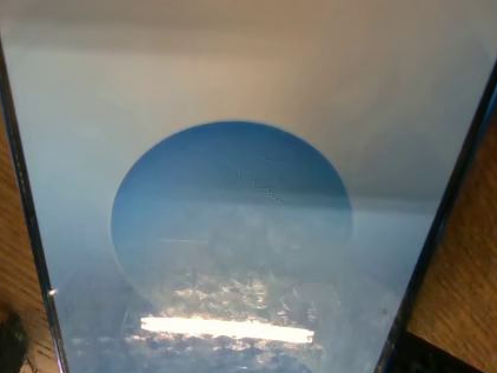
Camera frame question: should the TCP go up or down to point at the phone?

up

